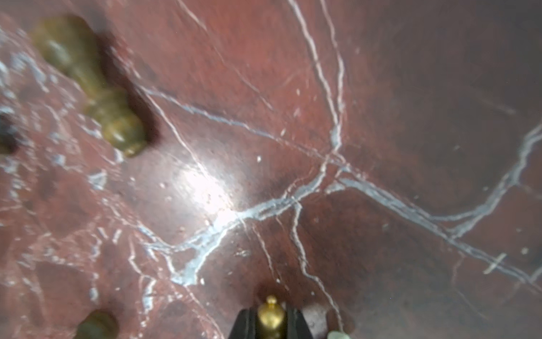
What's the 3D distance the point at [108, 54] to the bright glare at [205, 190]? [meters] ~0.056 metres.
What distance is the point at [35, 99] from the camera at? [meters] ~0.093 metres.
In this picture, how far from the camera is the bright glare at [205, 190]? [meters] ~0.093 metres.
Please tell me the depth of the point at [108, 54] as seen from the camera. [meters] ~0.087 metres.
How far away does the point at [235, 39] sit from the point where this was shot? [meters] ~0.083 metres.
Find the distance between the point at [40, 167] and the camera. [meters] ~0.098 metres.
